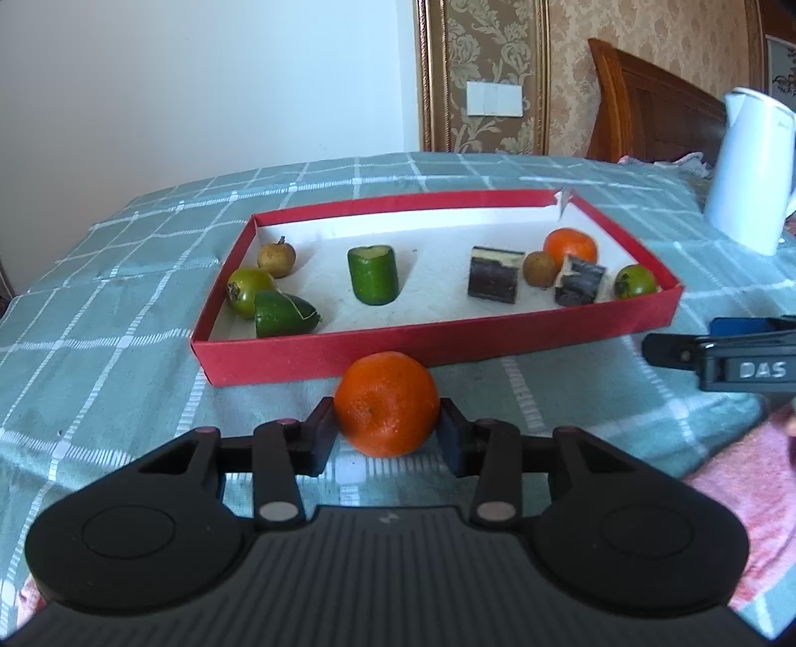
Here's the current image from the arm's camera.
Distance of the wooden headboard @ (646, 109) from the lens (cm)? Maybe 89 centimeters.
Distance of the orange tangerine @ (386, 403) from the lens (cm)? Maybe 13 centimeters.
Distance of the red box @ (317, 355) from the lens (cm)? Maybe 18 centimeters.
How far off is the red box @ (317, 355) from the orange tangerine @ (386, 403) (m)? Looks like 0.06 meters.
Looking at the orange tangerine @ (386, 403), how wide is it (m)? Looks like 0.04 meters.
